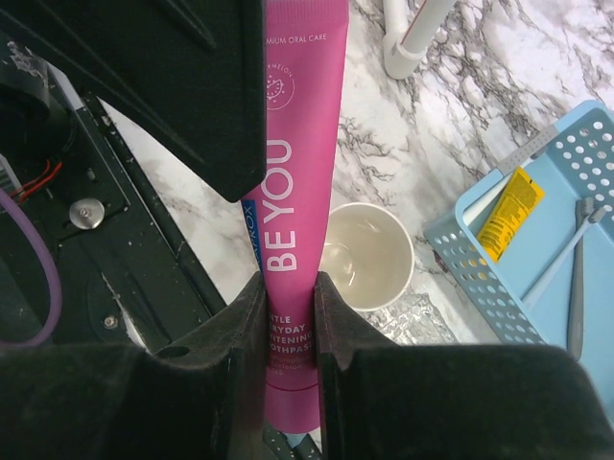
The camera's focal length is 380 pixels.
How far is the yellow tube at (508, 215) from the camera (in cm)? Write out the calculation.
True size ≈ 3.3 cm
Opposite edges: (495, 206), (521, 224)
Size in pixels = √((521 − 495)² + (224 − 206)²) = 32 px
Depth = focal length × true size / size in pixels = 380 × 3.3 / 32 = 39.2 cm
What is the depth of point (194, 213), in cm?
36.4
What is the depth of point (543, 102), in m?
0.458
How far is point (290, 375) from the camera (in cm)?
13.0
